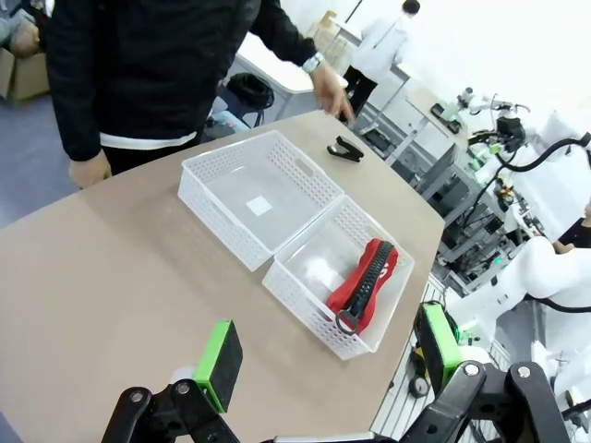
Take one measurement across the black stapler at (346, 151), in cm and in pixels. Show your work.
Physical size ≈ 9.2 cm
Endpoints: (335, 144), (360, 159)
Size in the image = √((360 - 335)² + (159 - 144)²) = 29 px
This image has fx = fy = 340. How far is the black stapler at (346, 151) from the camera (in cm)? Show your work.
Distance from the camera = focal length × physical size / size in the image = 340 × 9.2 / 29 = 107.9 cm
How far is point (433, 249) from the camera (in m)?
0.923
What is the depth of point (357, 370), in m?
0.530
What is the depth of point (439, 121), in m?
2.104
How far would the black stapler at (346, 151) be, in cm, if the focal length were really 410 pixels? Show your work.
Distance from the camera = focal length × physical size / size in the image = 410 × 9.2 / 29 = 130.1 cm
